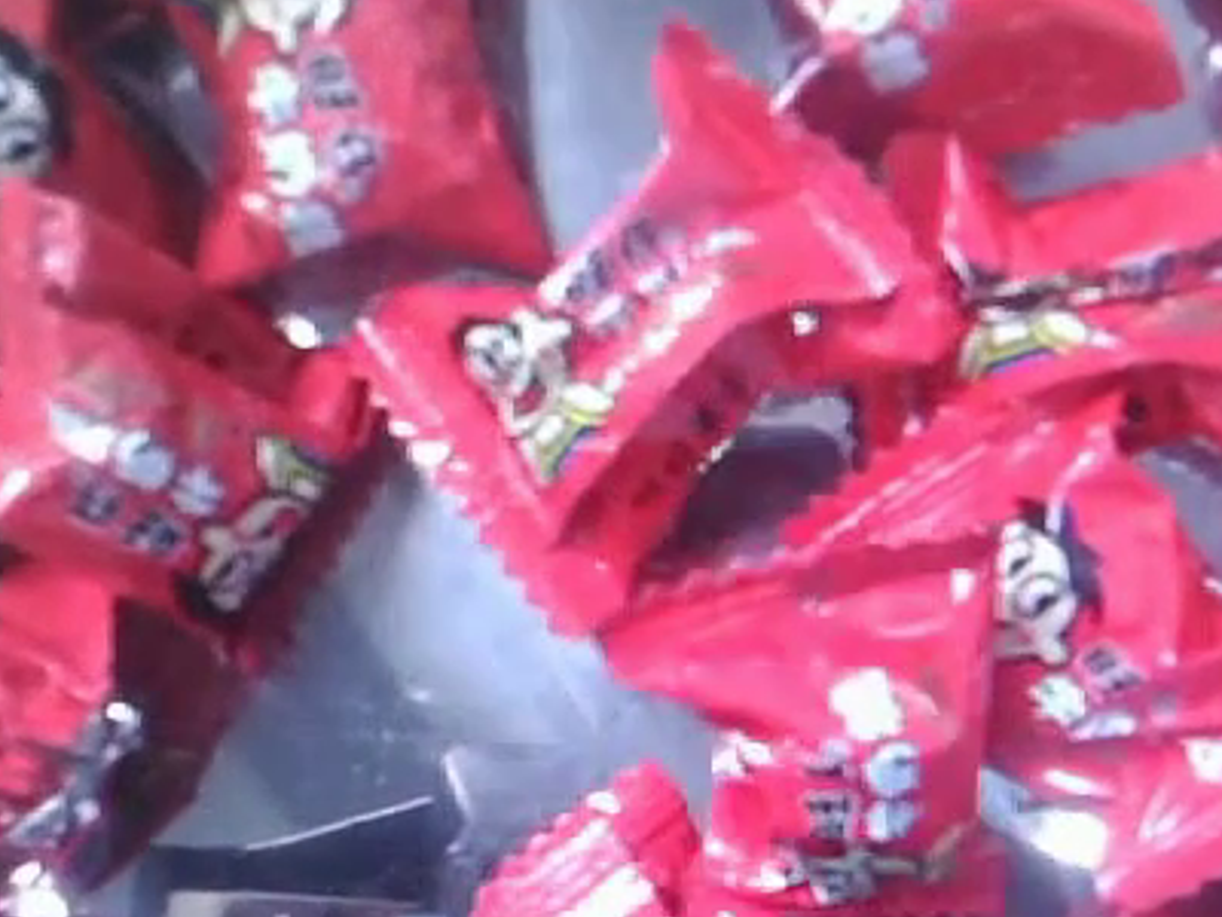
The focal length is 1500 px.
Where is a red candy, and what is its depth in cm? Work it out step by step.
Position in the image: (566, 401)
Edge pixels: (457, 494), (831, 147)
Size in the image = sqrt((831 - 457)^2 + (494 - 147)^2) = 510 px
Actual size ≈ 3.8 cm
Depth = focal length * actual size / size in the image = 1500 * 3.8 / 510 = 11.2 cm
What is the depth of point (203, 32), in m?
0.116
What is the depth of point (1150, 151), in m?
0.123
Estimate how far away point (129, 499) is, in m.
0.114
